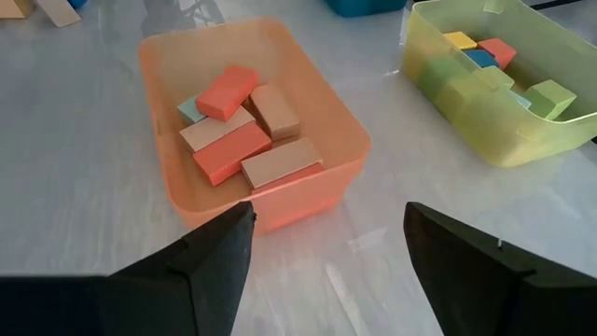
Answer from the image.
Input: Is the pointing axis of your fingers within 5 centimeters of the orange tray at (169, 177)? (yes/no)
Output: No.
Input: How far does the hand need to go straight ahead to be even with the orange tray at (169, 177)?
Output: 6.5 centimeters.
